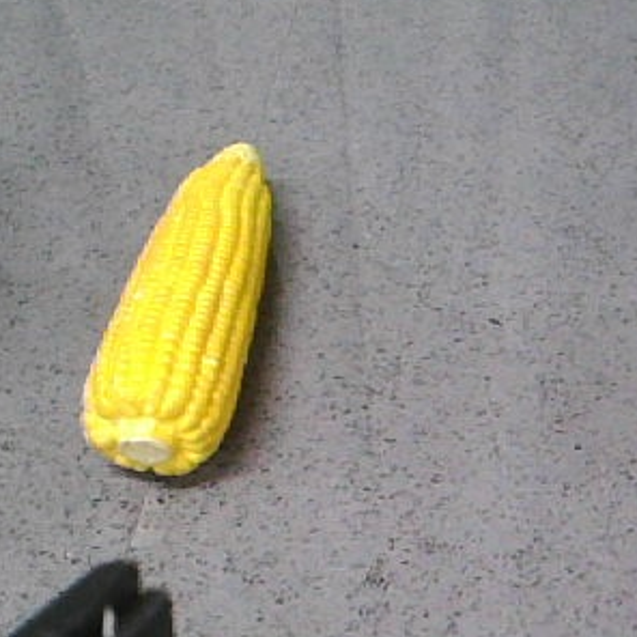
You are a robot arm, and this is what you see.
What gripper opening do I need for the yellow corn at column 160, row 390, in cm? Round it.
5 centimetres wide.

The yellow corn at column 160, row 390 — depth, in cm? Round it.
The yellow corn at column 160, row 390 sits about 35 centimetres away.

